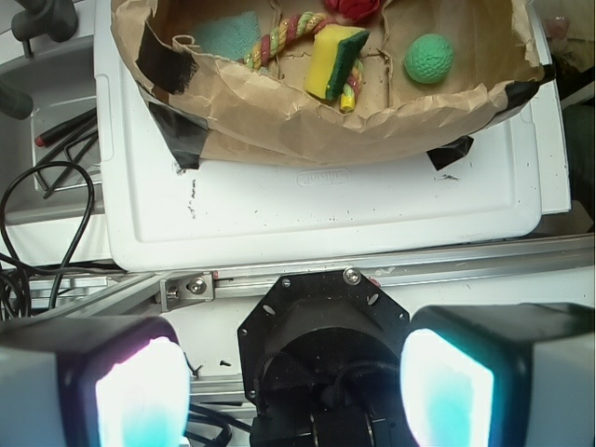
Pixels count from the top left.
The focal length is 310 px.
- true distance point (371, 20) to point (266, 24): 9.9 cm
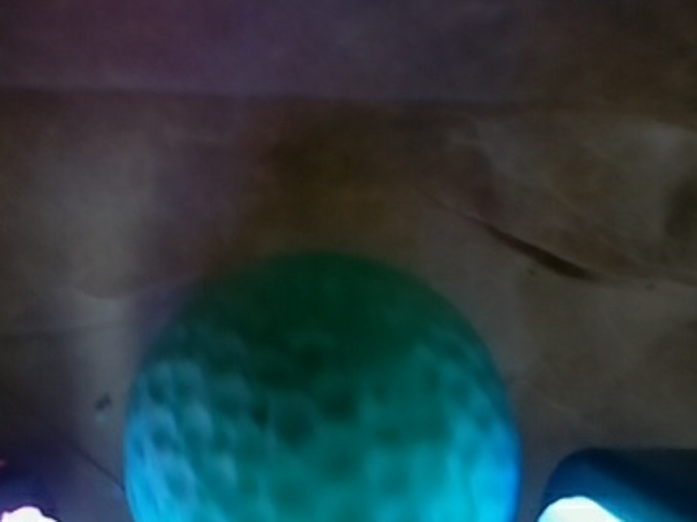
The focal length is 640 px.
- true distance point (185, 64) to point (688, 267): 6.9 cm
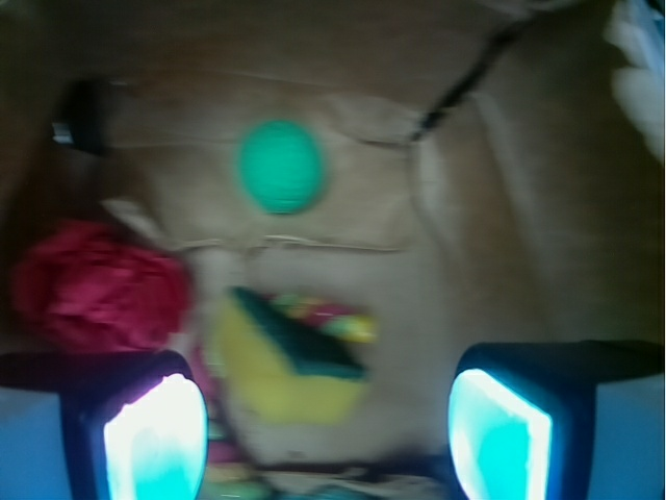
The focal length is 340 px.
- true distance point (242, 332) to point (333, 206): 7.8 cm
